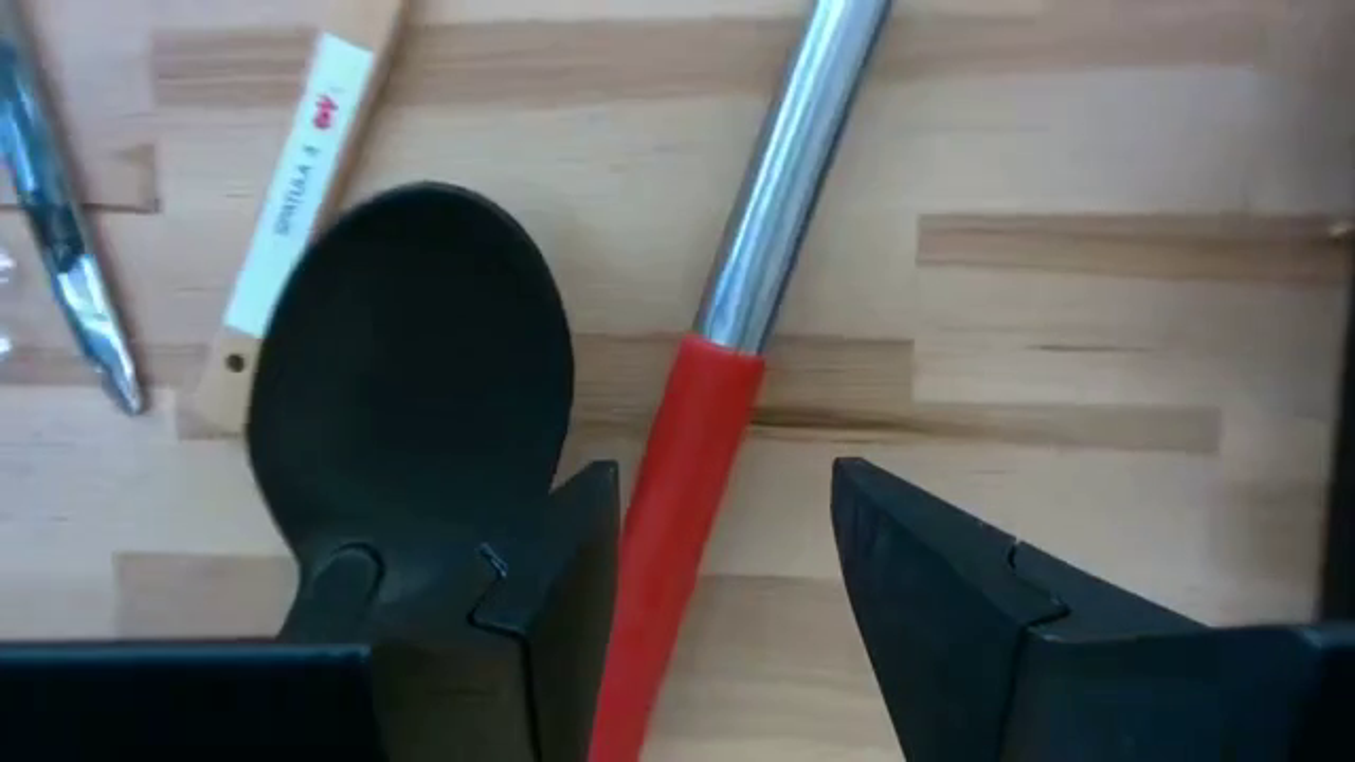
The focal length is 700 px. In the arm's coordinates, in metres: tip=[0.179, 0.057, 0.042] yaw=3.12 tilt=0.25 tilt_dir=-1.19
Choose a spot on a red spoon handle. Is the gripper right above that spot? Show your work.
Red spoon handle: at (689, 477)
Going straight down, the gripper lands at: (744, 437)
Offset right in the picture ~ -0.012 m
Offset up in the picture ~ -0.008 m
Picture right, in the arm's axes = (cos(yaw), sin(yaw)) = (cos(3.12), sin(3.12)) = (-1.000, 0.022)
Picture up, in the arm's axes = (-sin(yaw), cos(yaw)) = (-0.022, -1.000)
Move = offset right * picture right + offset up * picture up = -0.012 * (-1.000, 0.022) + (-0.008) * (-0.022, -1.000) = (0.012, 0.008) m
Target = tip + move = (0.179, 0.057) + (0.012, 0.008) = (0.191, 0.065) m
Distance to move = sqrt(0.012**2 + 0.008**2) = 0.014 m
Lined up (within 0.02 m)? 0.014 < 0.02, so yes
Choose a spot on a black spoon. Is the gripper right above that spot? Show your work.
Black spoon: at (413, 318)
Going straight down, the gripper lands at: (744, 437)
Offset right in the picture ~ -0.068 m
Offset up in the picture ~ 0.026 m
Picture right, in the arm's axes = (cos(yaw), sin(yaw)) = (cos(3.12), sin(3.12)) = (-1.000, 0.022)
Picture up, in the arm's axes = (-sin(yaw), cos(yaw)) = (-0.022, -1.000)
Move = offset right * picture right + offset up * picture up = -0.068 * (-1.000, 0.022) + 0.026 * (-0.022, -1.000) = (0.067, -0.027) m
Target = tip + move = (0.179, 0.057) + (0.067, -0.027) = (0.246, 0.030) m
Distance to move = sqrt(0.067**2 + (-0.027)**2) = 0.072 m
Lined up (within 0.02 m)? 0.072 >= 0.02, so no
